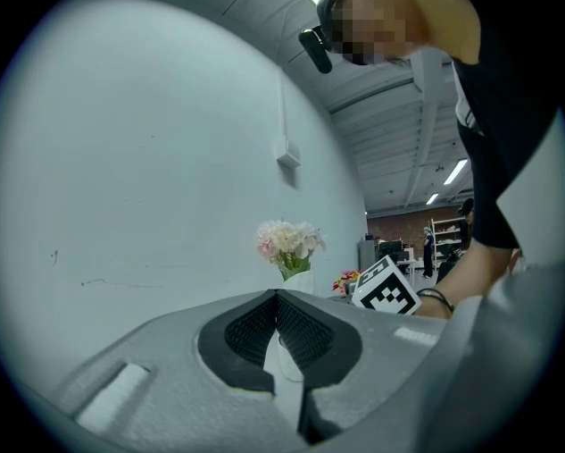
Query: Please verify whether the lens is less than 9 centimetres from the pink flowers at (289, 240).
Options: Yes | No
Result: No
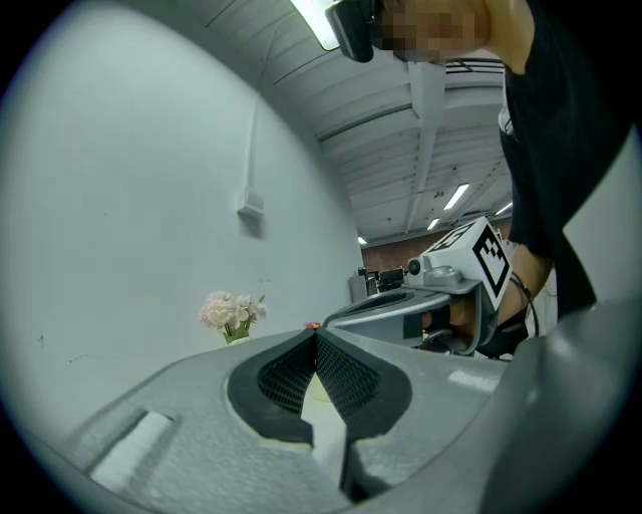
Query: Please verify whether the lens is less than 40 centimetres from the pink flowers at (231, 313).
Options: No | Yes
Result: Yes
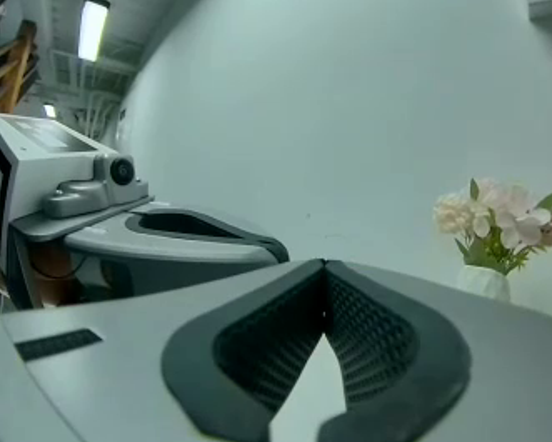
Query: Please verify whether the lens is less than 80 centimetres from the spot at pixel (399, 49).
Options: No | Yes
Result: Yes
